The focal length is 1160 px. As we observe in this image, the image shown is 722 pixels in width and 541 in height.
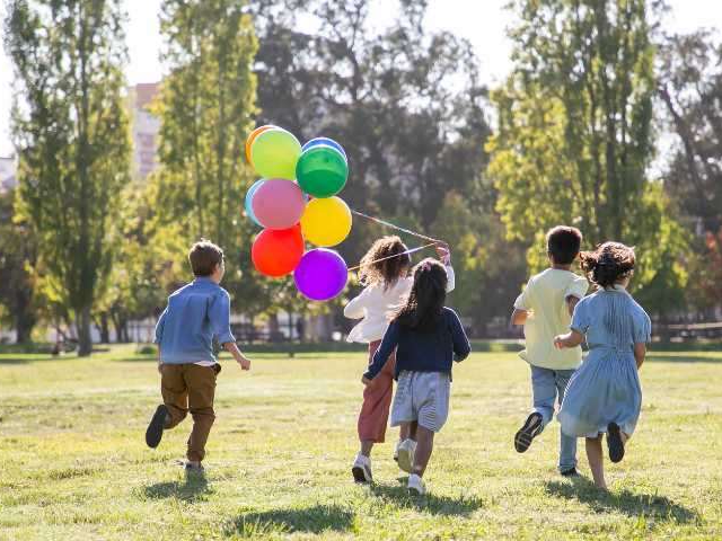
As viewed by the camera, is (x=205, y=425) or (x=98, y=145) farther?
(x=98, y=145)

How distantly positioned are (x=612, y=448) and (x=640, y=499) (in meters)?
0.35

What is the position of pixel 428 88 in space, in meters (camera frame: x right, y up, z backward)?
(3.48, 9.44, -59.89)

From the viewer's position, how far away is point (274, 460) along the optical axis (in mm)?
9378

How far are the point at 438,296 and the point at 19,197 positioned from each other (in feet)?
133

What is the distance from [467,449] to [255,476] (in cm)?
251

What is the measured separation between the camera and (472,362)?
3386cm

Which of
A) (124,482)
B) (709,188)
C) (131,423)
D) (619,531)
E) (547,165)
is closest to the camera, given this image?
(619,531)

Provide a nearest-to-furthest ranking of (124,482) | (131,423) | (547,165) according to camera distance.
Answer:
(124,482) < (131,423) < (547,165)

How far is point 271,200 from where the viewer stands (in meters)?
9.57

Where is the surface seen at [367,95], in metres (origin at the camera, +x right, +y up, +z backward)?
(0.32, 9.01, -59.41)

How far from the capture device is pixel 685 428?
11.9 m

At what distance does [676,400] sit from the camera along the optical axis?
53.1ft

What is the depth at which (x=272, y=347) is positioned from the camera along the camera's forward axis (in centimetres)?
4923

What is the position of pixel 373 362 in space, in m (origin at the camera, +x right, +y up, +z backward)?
(0.09, -0.62, -7.77)

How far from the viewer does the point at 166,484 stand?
8029mm

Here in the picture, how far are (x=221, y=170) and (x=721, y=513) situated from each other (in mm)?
41021

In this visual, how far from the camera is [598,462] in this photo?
7.52 m

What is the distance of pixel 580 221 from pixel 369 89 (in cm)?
1958

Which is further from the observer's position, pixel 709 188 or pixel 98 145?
pixel 709 188

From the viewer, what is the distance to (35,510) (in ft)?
23.1

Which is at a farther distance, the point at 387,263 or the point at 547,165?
the point at 547,165

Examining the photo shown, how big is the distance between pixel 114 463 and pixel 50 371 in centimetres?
2136
